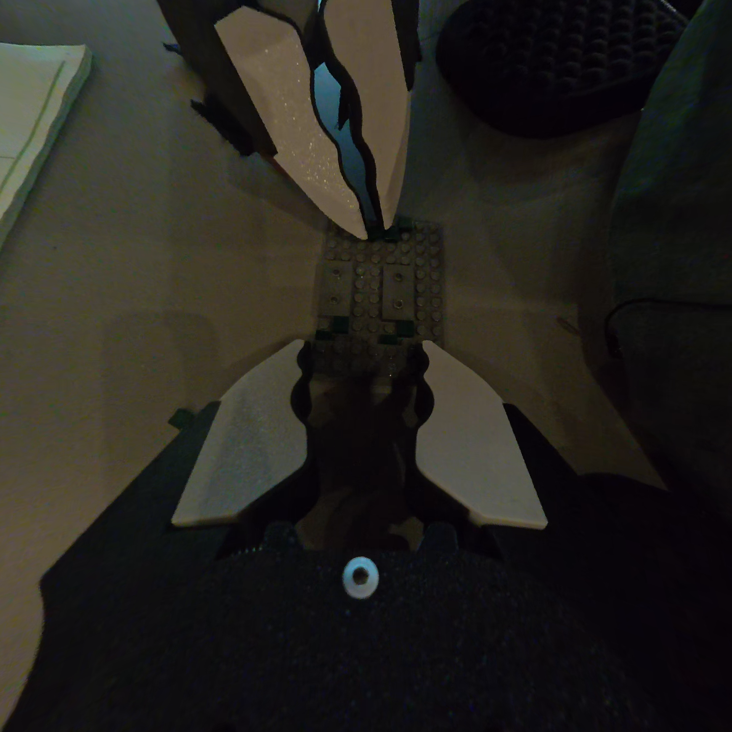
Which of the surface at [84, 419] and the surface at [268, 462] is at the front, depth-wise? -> The surface at [268, 462].
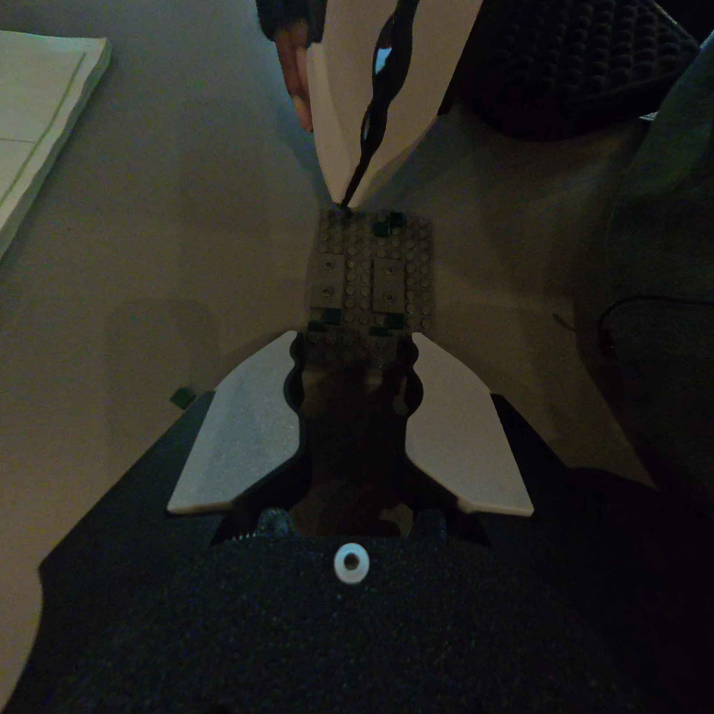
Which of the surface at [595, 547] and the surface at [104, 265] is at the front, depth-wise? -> The surface at [595, 547].
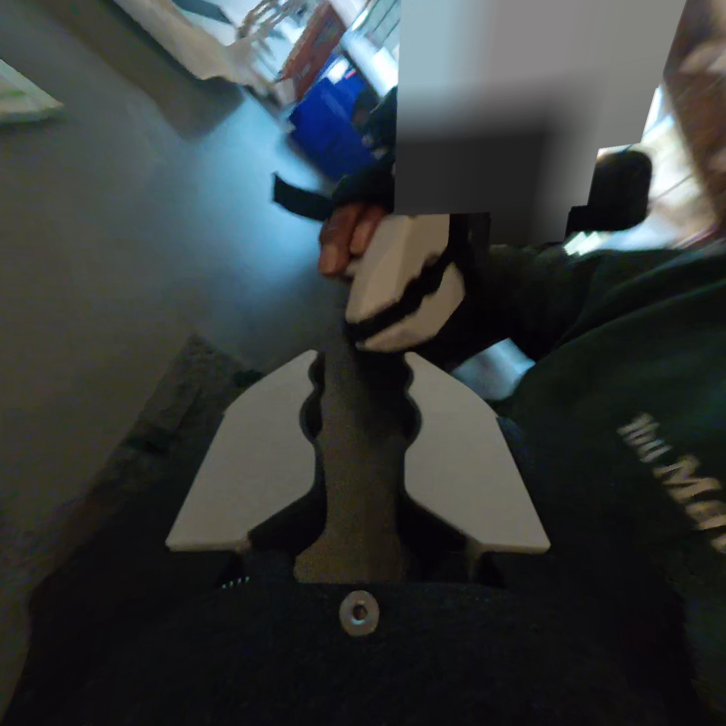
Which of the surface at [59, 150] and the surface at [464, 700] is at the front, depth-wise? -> The surface at [464, 700].
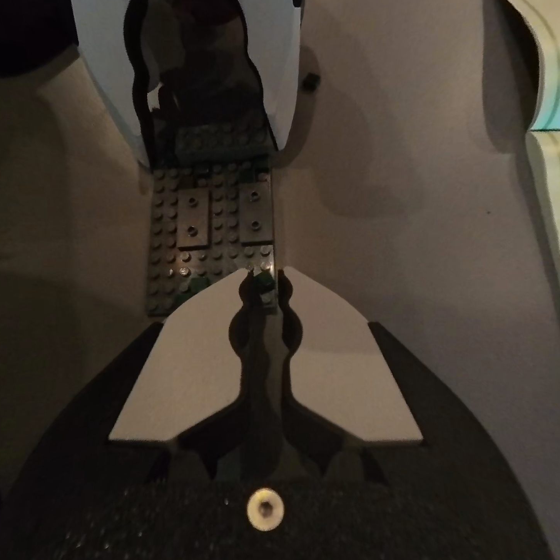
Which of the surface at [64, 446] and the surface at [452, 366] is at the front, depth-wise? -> The surface at [64, 446].
